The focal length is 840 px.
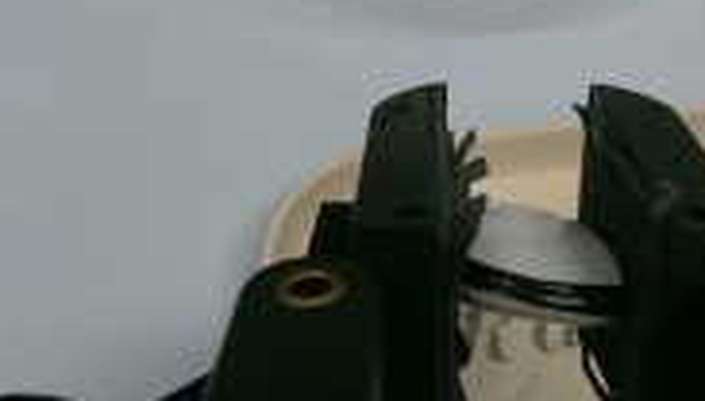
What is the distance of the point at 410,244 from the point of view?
7.8 cm

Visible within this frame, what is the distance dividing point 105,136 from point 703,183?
0.183 metres

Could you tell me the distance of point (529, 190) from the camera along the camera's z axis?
216 millimetres

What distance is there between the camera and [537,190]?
0.708 ft

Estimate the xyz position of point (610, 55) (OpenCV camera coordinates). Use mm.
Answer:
(81, -45, 253)

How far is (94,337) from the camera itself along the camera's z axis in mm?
197

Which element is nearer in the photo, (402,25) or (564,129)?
(564,129)

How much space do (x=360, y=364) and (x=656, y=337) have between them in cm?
3.2

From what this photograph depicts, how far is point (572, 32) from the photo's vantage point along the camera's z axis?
26.0cm

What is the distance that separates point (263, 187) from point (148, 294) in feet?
0.132

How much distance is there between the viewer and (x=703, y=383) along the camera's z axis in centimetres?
8.0

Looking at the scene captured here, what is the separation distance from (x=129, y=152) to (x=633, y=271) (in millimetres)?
172

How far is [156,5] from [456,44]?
9.5 centimetres

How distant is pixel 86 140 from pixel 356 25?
87mm

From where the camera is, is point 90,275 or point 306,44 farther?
point 306,44

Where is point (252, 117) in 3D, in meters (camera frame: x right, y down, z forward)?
(-0.027, -0.023, 0.237)

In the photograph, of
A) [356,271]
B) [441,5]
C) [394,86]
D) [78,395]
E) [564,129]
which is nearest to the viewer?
[356,271]

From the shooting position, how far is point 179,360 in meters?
0.193

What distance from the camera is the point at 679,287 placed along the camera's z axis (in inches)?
3.03

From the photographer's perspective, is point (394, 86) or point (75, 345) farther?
point (394, 86)

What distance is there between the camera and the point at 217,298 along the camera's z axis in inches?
7.99

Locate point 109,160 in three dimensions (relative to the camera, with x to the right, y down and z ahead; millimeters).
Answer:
(-63, -11, 228)

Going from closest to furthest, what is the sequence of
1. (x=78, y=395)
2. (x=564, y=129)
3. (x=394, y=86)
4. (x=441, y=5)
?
(x=78, y=395) → (x=564, y=129) → (x=394, y=86) → (x=441, y=5)
